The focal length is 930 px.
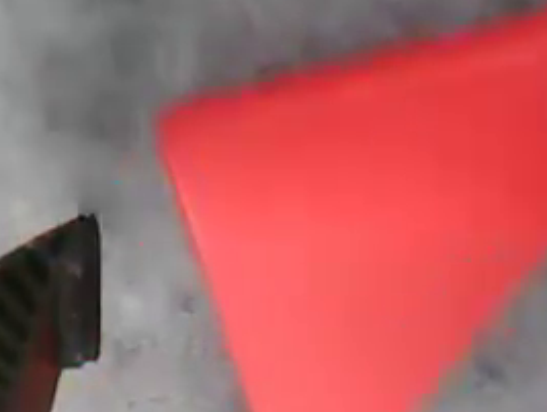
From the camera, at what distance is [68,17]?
108 millimetres

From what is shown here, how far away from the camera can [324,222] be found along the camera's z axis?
4.87 inches

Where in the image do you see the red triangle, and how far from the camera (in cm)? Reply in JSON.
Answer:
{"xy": [451, 160], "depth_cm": 12.1}

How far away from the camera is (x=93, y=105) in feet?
0.377

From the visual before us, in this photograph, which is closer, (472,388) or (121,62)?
(121,62)

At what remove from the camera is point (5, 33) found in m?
0.109

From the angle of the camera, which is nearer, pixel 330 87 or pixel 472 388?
pixel 330 87

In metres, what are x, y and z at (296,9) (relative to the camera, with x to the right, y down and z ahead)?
(0.003, -0.023, 0.111)

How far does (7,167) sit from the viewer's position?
11.8 cm

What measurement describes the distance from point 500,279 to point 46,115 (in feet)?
0.208

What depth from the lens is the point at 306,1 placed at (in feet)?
0.363

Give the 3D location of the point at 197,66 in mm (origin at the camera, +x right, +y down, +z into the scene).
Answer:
(-9, -17, 113)

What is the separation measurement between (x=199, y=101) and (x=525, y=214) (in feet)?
0.144

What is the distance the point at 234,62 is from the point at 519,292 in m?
0.051

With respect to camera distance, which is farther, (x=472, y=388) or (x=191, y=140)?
(x=472, y=388)

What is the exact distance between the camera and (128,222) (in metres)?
0.124

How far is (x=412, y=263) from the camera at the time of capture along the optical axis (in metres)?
0.128

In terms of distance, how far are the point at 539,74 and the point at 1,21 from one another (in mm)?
65
